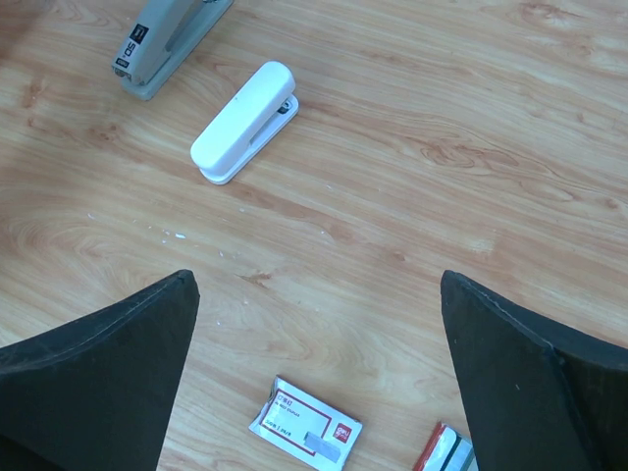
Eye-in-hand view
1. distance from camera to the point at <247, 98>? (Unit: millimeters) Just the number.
328
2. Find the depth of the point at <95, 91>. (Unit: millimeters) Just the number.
392
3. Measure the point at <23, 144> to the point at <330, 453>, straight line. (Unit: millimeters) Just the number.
365
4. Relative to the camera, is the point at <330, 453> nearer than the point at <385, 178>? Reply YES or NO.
YES
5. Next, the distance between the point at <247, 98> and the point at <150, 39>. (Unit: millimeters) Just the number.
111
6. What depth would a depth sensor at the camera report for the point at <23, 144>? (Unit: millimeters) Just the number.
375
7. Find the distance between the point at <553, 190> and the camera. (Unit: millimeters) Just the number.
346
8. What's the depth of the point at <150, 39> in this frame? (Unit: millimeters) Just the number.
359
